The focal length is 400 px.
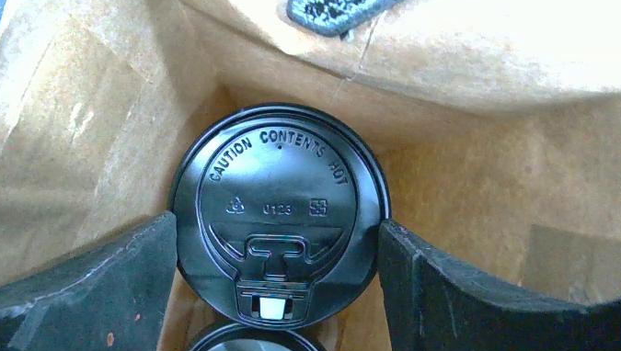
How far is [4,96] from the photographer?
7.3cm

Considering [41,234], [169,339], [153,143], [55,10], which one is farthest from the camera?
[169,339]

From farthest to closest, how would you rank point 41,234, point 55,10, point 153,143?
point 153,143, point 41,234, point 55,10

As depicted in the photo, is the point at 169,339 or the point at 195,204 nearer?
the point at 195,204

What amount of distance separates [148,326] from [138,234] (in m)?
0.028

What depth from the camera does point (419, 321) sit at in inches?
3.87

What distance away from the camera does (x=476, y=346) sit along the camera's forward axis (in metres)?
0.068

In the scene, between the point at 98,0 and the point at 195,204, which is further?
the point at 195,204

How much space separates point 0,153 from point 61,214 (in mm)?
29

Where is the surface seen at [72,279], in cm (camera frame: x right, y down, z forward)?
(-5.2, 2.3, 8.3)

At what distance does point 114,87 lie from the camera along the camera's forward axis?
0.104 meters

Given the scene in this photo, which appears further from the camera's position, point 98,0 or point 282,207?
point 282,207

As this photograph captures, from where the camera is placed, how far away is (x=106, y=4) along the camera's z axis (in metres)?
0.087

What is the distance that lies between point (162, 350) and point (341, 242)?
10.9 cm

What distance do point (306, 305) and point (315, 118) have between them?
0.219ft

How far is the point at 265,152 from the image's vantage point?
5.60 inches

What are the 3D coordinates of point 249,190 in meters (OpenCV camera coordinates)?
(-0.022, 0.006, 0.143)

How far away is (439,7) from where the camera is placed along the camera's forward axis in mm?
83

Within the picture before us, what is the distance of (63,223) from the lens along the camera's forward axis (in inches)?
4.08

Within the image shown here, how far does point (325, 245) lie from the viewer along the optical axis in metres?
0.143

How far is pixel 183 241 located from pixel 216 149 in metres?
0.036

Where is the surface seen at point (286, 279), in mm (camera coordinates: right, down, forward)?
(-9, 37, 141)

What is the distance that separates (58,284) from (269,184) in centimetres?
7.6
